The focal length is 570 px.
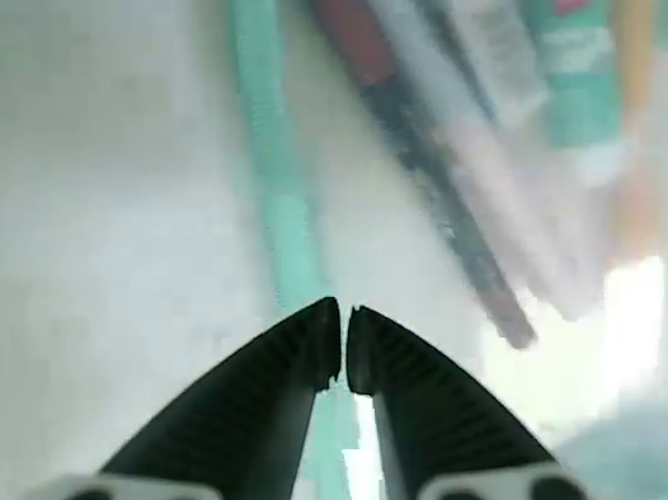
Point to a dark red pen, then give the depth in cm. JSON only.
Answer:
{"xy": [380, 84], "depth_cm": 16.1}

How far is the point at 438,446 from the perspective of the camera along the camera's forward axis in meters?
0.088

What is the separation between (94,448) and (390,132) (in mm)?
132

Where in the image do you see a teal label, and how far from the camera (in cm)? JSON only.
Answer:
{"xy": [570, 46], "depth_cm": 16.5}

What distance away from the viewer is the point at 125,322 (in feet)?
0.564

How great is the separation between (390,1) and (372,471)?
0.508 feet

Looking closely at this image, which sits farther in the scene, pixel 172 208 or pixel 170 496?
pixel 172 208

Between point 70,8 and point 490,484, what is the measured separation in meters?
0.143

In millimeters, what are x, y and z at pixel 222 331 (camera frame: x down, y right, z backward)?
(25, -34, -178)

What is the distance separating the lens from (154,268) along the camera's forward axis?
168mm

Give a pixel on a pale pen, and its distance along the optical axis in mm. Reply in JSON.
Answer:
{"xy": [481, 173], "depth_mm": 175}

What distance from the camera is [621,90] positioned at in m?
0.172

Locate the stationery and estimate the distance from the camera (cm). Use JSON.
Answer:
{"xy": [494, 122], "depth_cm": 17.0}

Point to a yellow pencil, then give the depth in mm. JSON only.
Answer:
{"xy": [640, 8], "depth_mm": 164}

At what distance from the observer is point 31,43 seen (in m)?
0.146

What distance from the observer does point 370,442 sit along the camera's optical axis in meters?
0.201

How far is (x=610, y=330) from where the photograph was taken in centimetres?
20.3

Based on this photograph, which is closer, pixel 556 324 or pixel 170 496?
pixel 170 496

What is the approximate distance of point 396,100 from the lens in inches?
6.43

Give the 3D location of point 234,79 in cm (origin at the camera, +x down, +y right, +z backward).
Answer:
(-4.6, -2.7, -15.5)

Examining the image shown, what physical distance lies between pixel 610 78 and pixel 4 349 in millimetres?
195
